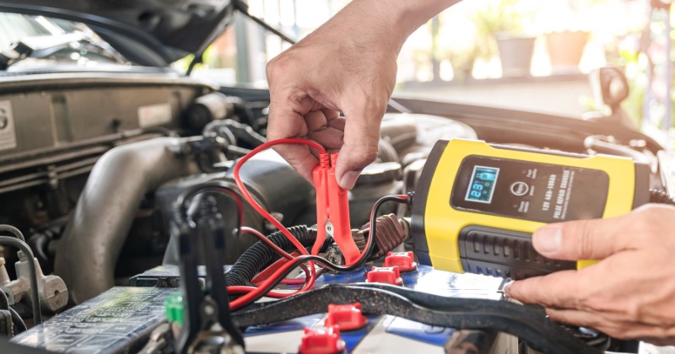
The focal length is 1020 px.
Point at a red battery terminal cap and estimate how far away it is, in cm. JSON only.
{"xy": [346, 317], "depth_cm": 61.2}
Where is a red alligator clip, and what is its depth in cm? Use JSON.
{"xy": [332, 209], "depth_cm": 73.7}
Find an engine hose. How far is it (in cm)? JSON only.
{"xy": [267, 254], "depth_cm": 74.4}
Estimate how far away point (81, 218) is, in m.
0.882
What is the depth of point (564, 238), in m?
0.612
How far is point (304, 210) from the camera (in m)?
0.946
